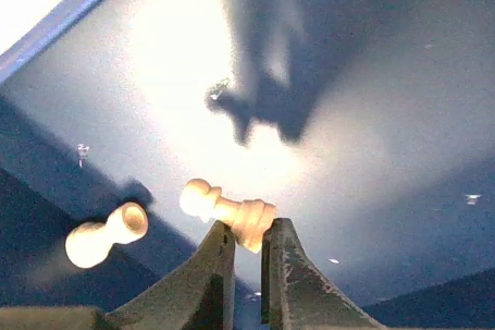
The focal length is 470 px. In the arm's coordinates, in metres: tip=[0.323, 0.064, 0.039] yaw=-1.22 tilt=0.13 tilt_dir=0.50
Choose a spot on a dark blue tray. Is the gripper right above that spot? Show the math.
Dark blue tray: pixel (363, 52)
Going straight down, the gripper lands at: (262, 173)
Gap right in the image ≈ 0.030 m
Gap up in the image ≈ 0.050 m
Image right, in the arm's axes = (cos(yaw), sin(yaw)) = (cos(-1.22), sin(-1.22)) = (0.344, -0.939)
Image up, in the arm's axes = (-sin(yaw), cos(yaw)) = (0.939, 0.344)
Move = gap right * image right + gap up * image up = 0.030 * (0.344, -0.939) + 0.050 * (0.939, 0.344) = (0.057, -0.011) m
New position = tip + move = (0.323, 0.064) + (0.057, -0.011) = (0.380, 0.053) m
Distance to move = sqrt(0.057^2 + (-0.011)^2) = 0.058 m
Lined up (within 0.02 m)? 0.058 >= 0.02, so no
